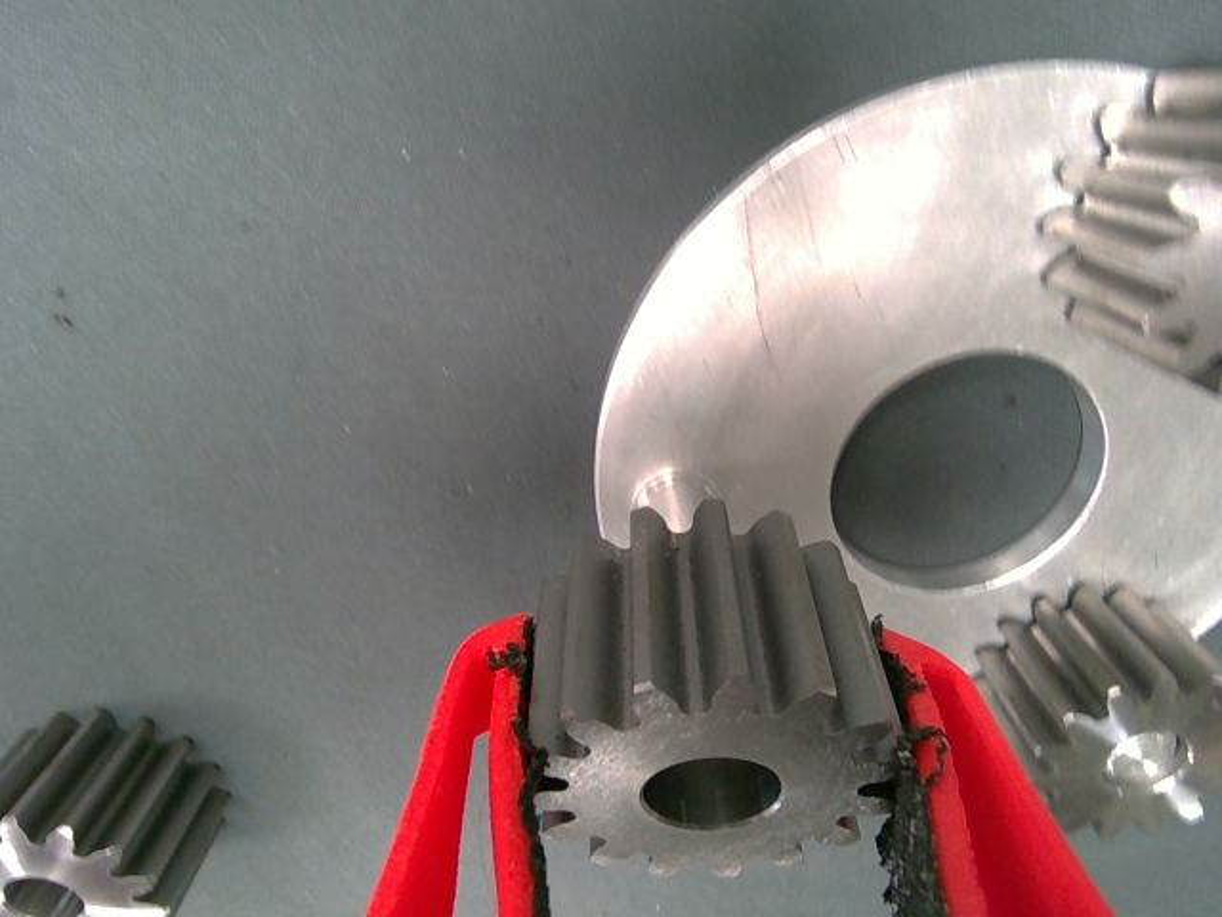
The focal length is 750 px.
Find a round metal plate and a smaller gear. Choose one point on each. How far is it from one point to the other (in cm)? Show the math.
Round metal plate: pixel (881, 253), depth ≈ 12.1 cm
Smaller gear: pixel (1104, 692), depth ≈ 13.6 cm
Difference in the image plane ≈ 9.0 cm
Depth difference = 13.6 − 12.1 = 1.5 cm
Straight-line distance = √(difference in the image plane² + depth difference²) = √(9.0² + 1.5²) = 9.1 cm
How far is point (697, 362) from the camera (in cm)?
12.9
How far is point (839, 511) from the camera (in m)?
0.150
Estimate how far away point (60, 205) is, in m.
0.121
